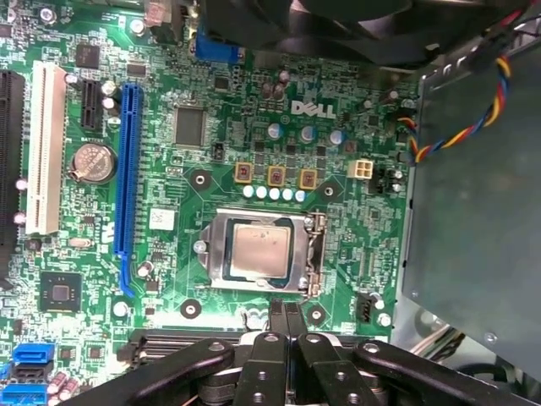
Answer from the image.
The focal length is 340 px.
nearer the camera, the green motherboard or the grey metal box ... the grey metal box
width (the coin battery) ... 23mm
the coin battery depth estimate ... 178mm
d(the metal-framed socket at column 221, row 276, the cpu at column 259, row 249) ... 27mm
the grey metal box at column 473, row 194 to the coin battery at column 91, row 161 dist ... 197mm
